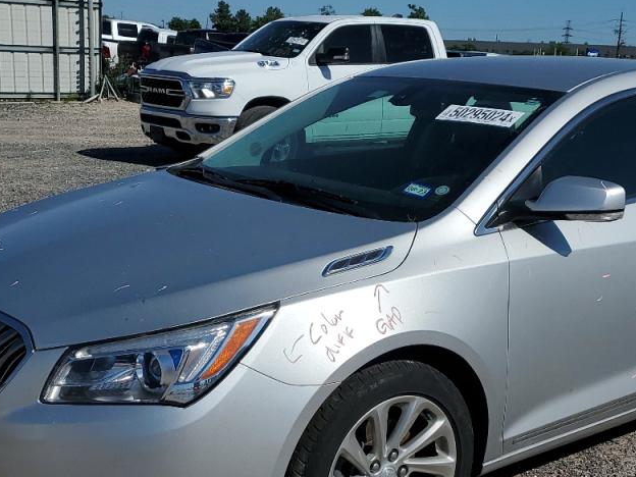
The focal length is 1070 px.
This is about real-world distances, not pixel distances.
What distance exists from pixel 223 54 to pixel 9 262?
1113 cm

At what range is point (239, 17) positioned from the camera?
76288 millimetres

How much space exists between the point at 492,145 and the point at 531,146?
15 cm

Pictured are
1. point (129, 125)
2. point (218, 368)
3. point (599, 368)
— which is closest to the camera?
point (218, 368)

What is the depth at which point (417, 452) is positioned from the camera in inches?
138

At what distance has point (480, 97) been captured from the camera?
4385mm

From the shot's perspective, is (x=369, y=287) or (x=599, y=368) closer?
(x=369, y=287)

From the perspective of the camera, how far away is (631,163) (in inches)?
168

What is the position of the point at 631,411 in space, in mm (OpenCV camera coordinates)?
(1276, 700, 4258)

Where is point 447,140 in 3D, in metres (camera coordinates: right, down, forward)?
(0.50, -0.38, 4.17)

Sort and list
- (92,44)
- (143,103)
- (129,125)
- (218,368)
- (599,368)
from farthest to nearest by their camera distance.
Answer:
(92,44) > (129,125) > (143,103) > (599,368) > (218,368)

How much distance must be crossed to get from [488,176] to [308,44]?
1090 cm

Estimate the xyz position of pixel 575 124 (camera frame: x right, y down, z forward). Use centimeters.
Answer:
(98, -43, 408)

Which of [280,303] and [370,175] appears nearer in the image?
[280,303]

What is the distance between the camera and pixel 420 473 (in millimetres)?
3577

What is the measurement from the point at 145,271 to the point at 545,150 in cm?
155

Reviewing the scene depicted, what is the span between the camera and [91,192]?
4.58m

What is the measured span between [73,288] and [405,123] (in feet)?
5.44

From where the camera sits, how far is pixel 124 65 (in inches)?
1080

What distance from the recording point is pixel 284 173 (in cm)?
437

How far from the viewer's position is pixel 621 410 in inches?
165

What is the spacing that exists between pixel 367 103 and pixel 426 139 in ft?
2.00

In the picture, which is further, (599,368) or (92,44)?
(92,44)
